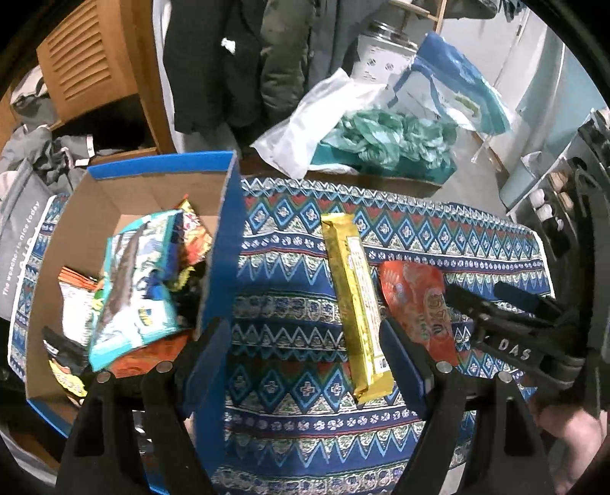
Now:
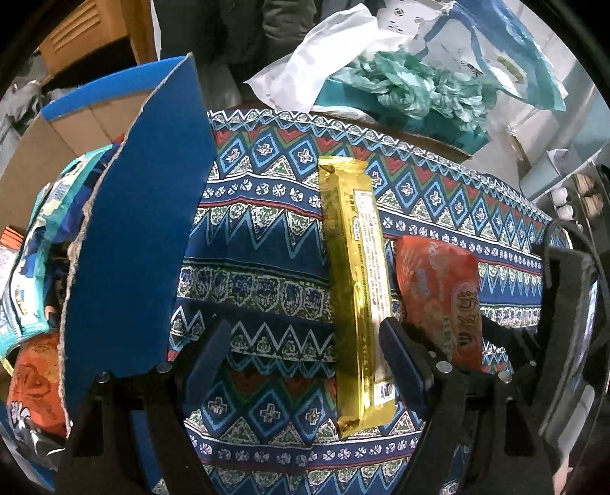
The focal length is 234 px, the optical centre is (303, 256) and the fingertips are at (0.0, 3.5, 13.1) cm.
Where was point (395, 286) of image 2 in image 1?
[381, 297]
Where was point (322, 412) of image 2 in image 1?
[342, 387]
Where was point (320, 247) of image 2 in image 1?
[328, 276]
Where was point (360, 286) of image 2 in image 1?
[357, 298]
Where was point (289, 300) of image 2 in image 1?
[312, 312]
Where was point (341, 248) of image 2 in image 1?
[342, 276]
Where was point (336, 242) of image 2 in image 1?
[339, 272]
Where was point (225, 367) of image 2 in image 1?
[274, 359]
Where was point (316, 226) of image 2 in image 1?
[324, 263]
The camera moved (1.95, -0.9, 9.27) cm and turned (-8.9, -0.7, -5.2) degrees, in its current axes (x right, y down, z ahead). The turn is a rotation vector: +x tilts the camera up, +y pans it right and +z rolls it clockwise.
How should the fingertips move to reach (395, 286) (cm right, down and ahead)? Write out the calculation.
In image 1: (381, 297)
Lens distortion: too large to triangulate
Depth ≈ 18.4 cm
Right of the camera ≈ 7.7 cm
Down from the camera ≈ 2.5 cm
From the fingertips = (right, down, depth) − fingertips = (7.7, 2.5, 18.4) − (0.0, 3.5, 13.1) = (7.7, -1.0, 5.3) cm
Would the fingertips close on that exact spot? no
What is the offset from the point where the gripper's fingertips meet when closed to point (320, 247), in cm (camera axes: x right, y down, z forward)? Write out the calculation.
In image 1: (328, 276)
Lens distortion: small
With the camera's turn undone = (328, 276) rotated by (8.9, 0.7, 5.2) degrees = (331, 242)
Parallax in x = 331 − 320 = 11 px
Pixels from centre = 331 − 303 = 28 px
Depth = (focal length × move right − pixels from centre × move ahead) / parallax = (234 × 1.95 − 28 × 9.27) / 11 = (456.3 − 259.56) / 11 = 196.74 / 11 = 17.9 cm
Right of the camera = (x − centre x) × depth / focal length = (320 − 303) × 17.9 / 234 = 1.3 cm
Down from the camera = (y − centre y) × depth / focal length = (247 − 256) × 17.9 / 234 = -0.7 cm
From the fingertips = (right, down, depth) − fingertips = (1.3, -0.7, 17.9) − (0.0, 3.5, 13.1) = (1.3, -4.2, 4.8) cm
Would the fingertips close on that exact spot? no
